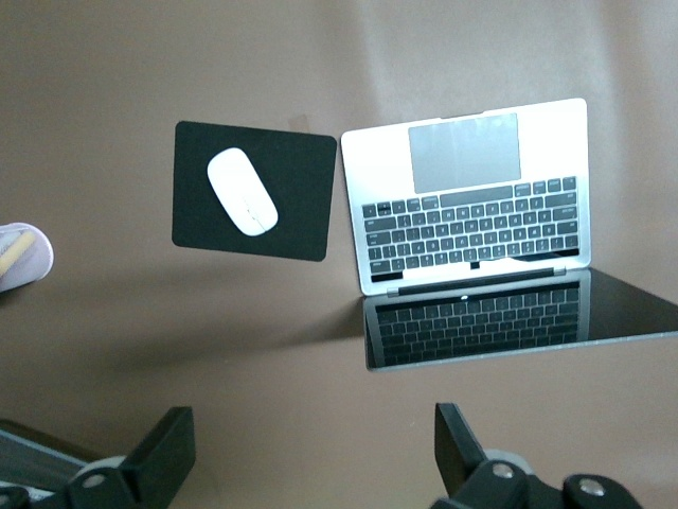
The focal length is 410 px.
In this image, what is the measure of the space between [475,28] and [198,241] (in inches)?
17.06

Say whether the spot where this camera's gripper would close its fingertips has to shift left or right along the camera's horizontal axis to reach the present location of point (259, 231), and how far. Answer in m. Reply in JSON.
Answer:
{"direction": "left", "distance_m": 0.096}

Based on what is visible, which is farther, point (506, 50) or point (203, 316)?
point (203, 316)

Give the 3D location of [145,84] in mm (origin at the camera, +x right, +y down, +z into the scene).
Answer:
(-245, -218, 508)

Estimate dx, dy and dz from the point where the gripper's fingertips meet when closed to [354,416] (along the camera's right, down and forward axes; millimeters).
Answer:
(28, 162, 420)

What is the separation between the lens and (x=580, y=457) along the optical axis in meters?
0.588

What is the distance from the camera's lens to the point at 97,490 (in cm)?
9.9

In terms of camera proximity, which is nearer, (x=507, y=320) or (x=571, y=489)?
(x=571, y=489)

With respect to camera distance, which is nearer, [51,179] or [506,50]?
[506,50]

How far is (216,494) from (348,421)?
23.4 cm

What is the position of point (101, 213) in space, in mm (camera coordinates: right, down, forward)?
(-319, -60, 539)

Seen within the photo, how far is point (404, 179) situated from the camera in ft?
1.695

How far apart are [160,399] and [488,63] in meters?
0.627

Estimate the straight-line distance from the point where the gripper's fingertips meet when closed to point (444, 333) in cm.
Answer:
27.1

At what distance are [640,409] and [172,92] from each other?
76.0 centimetres

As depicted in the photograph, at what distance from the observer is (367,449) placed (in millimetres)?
594

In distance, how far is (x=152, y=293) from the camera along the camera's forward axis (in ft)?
1.829

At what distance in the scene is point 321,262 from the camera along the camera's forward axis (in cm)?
54.4

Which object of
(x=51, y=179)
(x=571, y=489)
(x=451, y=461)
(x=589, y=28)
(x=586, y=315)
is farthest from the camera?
(x=51, y=179)

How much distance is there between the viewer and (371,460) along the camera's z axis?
0.597 m

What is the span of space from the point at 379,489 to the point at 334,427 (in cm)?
12.1

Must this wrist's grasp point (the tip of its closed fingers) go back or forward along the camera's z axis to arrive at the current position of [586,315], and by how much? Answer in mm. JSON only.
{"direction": "forward", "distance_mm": 233}

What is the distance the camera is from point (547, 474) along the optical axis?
0.594m

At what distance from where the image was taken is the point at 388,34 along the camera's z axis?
49.0 cm

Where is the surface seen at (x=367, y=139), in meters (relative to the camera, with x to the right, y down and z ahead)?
(0.031, -0.148, 0.510)

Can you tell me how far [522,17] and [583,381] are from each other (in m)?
0.479

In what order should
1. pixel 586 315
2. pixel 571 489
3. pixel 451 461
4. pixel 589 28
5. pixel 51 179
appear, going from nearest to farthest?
pixel 571 489, pixel 451 461, pixel 586 315, pixel 589 28, pixel 51 179
